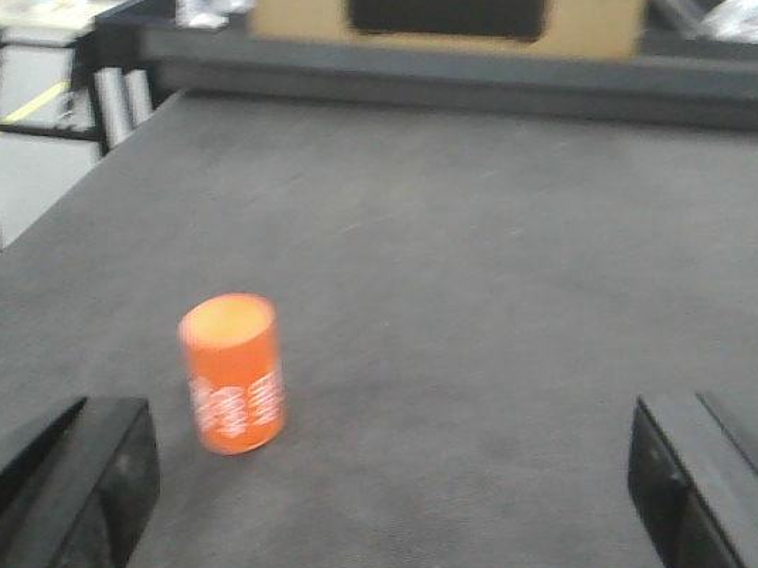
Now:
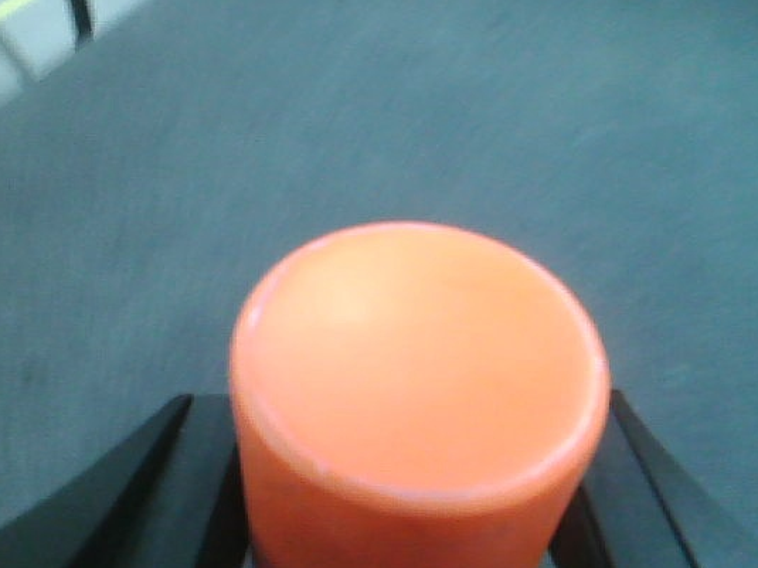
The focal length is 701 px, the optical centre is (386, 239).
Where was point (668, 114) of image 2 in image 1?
[391, 212]
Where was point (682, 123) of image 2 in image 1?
[398, 215]
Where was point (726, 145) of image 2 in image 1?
[419, 223]
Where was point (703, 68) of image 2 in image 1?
[414, 186]
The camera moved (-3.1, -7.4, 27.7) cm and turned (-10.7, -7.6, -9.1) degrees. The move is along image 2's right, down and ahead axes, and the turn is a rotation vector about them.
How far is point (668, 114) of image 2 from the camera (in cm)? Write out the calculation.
In image 1: (391, 212)
Lens distortion: small
Corrected for the turn = (391, 212) rotated by (10.7, 7.6, 9.1) degrees = (501, 87)
Disparity in x = 501 - 668 = -167 px
Pixels from centre = 501 - 386 = 115 px
Depth = (focal length × move right - pixels from centre × move ahead) / disparity = (701 × (-3.1) - 115 × 27.7) / (-167) = (-2173.1 - 3185.5) / (-167) = -5358.6 / (-167) = 32.1 cm
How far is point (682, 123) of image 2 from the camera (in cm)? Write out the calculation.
In image 1: (398, 215)
Lens distortion: small
Corrected for the turn = (398, 215) rotated by (10.7, 7.6, 9.1) degrees = (508, 91)
Disparity in x = 508 - 682 = -174 px
Pixels from centre = 508 - 386 = 122 px
Depth = (focal length × move right - pixels from centre × move ahead) / disparity = (701 × (-3.1) - 122 × 27.7) / (-174) = (-2173.1 - 3379.4) / (-174) = -5552.5 / (-174) = 31.9 cm
